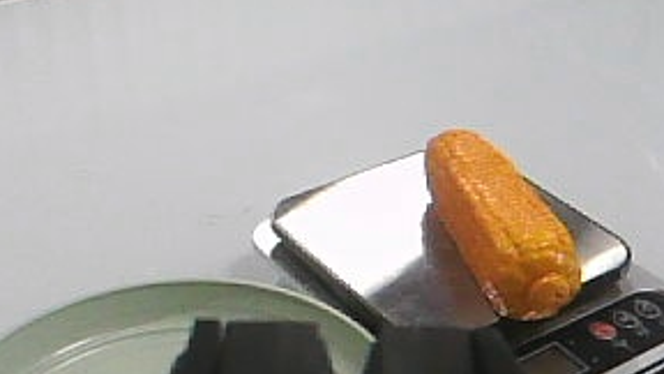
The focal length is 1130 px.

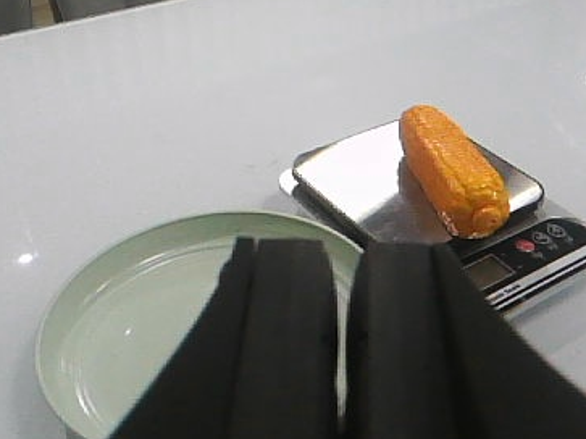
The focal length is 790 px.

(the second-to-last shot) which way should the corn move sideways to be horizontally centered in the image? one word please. left
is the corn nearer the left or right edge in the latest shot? right
